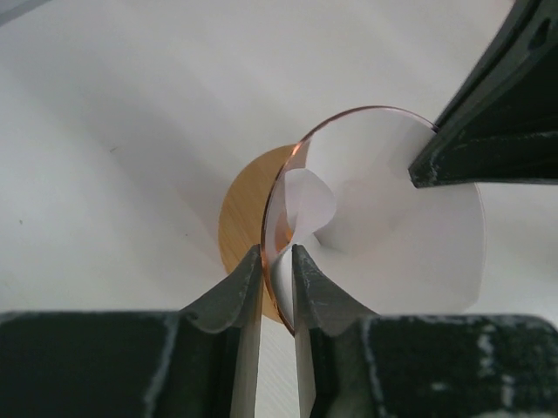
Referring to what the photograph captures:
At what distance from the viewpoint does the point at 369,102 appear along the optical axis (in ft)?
1.318

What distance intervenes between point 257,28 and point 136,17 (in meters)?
0.136

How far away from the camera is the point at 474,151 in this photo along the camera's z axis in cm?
14.8

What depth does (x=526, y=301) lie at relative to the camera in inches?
14.88

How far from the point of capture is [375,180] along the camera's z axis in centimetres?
17.4

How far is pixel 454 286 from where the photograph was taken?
0.163 m

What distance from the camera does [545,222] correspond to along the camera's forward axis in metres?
0.409

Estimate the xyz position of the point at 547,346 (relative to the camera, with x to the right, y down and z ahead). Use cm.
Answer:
(2.5, 1.2, 3.1)

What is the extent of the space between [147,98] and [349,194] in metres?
0.273

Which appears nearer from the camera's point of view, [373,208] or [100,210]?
[373,208]

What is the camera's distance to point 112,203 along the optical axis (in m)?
0.324

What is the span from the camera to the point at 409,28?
436 mm

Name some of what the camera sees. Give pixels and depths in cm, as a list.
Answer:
- dripper [276, 196]: 14.4 cm
- coffee filter [392, 236]: 18.0 cm

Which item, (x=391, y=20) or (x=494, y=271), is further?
(x=391, y=20)

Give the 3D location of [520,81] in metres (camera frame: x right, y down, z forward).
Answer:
(0.089, -0.049, 0.122)

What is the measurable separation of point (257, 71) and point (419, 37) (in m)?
0.228

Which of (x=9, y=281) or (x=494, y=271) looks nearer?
(x=9, y=281)
